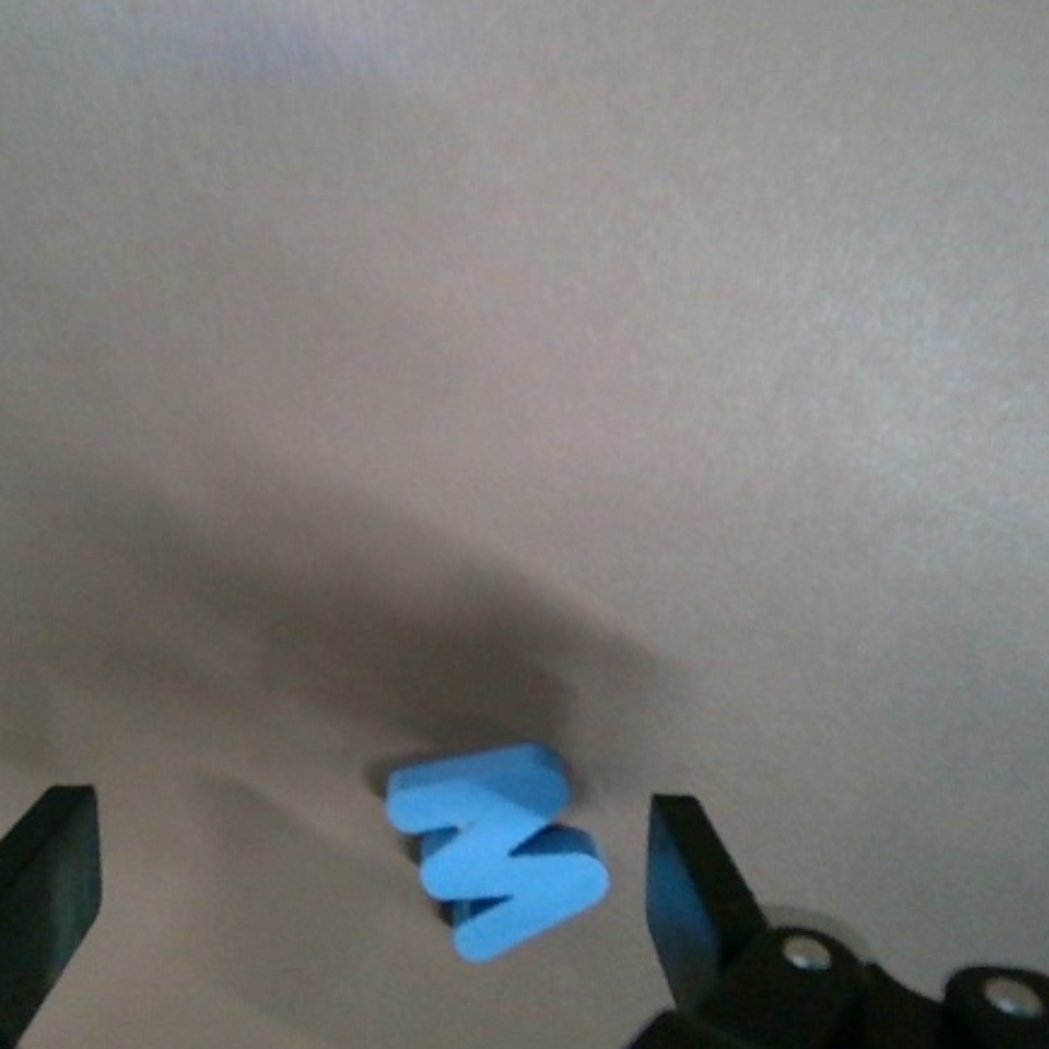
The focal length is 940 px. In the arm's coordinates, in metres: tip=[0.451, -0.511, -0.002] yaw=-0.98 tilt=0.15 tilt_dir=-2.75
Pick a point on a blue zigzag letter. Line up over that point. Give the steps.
Blue zigzag letter: at (497, 850)
Going straight down, the gripper lands at: (379, 814)
Offset right in the image ≈ 0.021 m
Offset up in the image ≈ -0.002 m
Image right, in the arm's axes = (cos(yaw), sin(yaw)) = (cos(-0.98), sin(-0.98)) = (0.557, -0.830)
Image up, in the arm's axes = (-sin(yaw), cos(yaw)) = (0.830, 0.557)
Move = offset right * image right + offset up * image up = 0.021 * (0.557, -0.830) + (-0.002) * (0.830, 0.557) = (0.010, -0.019) m
New position = tip + move = (0.451, -0.511) + (0.010, -0.019) = (0.461, -0.530) m
Length of the move = sqrt(0.010^2 + (-0.019)^2) = 0.021 m
Lined up already (within 0.02 m)? 0.021 >= 0.02, so no
